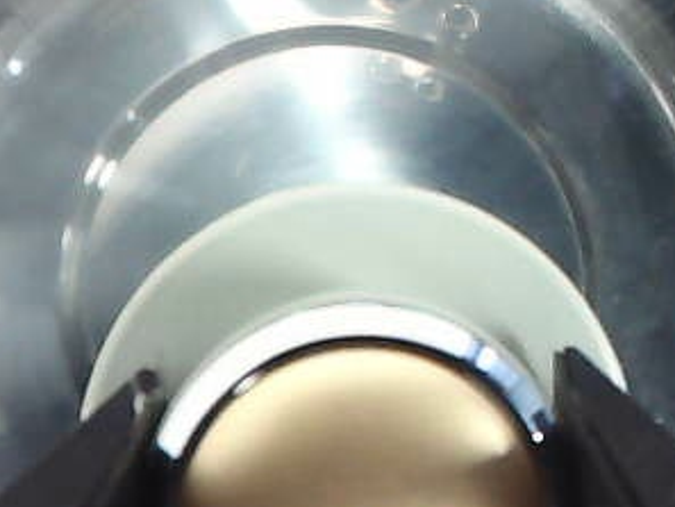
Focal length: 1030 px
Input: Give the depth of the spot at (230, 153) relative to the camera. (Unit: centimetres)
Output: 27 centimetres
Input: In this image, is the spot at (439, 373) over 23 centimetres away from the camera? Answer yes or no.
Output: no
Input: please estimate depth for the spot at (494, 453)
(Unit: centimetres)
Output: 11 centimetres
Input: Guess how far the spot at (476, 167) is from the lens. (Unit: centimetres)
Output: 27 centimetres
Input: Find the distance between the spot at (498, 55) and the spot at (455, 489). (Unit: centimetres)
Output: 18 centimetres
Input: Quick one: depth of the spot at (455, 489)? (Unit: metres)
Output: 0.09 metres
